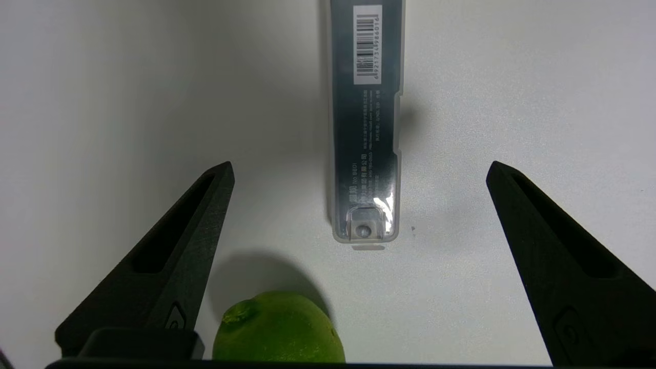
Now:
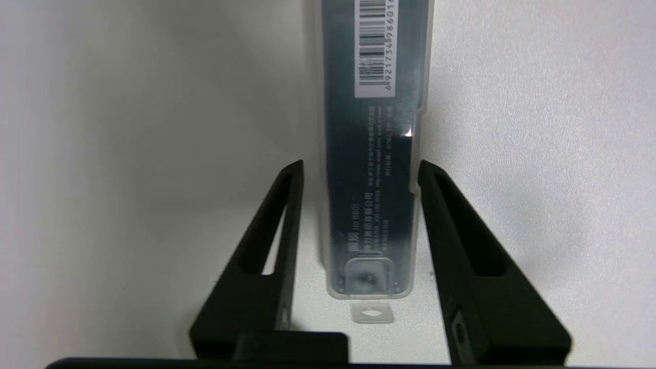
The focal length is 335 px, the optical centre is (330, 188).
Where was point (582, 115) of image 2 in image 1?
[515, 102]
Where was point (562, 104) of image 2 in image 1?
[500, 94]
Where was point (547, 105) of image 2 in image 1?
[489, 95]
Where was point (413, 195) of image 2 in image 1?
[395, 155]
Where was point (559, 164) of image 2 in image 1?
[502, 139]
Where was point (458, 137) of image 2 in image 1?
[427, 117]
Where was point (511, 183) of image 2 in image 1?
[467, 153]
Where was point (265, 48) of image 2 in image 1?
[290, 52]
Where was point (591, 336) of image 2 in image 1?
hidden
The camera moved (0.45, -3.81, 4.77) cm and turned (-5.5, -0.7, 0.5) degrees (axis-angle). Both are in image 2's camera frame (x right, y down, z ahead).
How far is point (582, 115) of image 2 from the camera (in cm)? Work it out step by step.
Same point in image 1: (515, 102)
Lens distortion: small
Without the rotation = (515, 102) rotated by (5.5, 0.7, -0.5) degrees = (525, 64)
Parallax in x = 525 − 582 = -57 px
Pixels from centre = 525 − 330 = 195 px
Depth = (focal length × move right − pixels from centre × move ahead) ÷ parallax = (335 × 0.45 − 195 × 4.77) ÷ (-57) = (150.75 − 930.15) ÷ (-57) = -779.4 ÷ (-57) = 13.7 cm
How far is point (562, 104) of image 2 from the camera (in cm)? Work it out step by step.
Same point in image 1: (500, 94)
Lens distortion: small
Without the rotation = (500, 94) rotated by (5.5, 0.7, -0.5) degrees = (510, 56)
Parallax in x = 510 − 562 = -52 px
Pixels from centre = 510 − 330 = 180 px
Depth = (focal length × move right − pixels from centre × move ahead) ÷ parallax = (335 × 0.45 − 180 × 4.77) ÷ (-52) = (150.75 − 858.6) ÷ (-52) = -707.85 ÷ (-52) = 13.6 cm
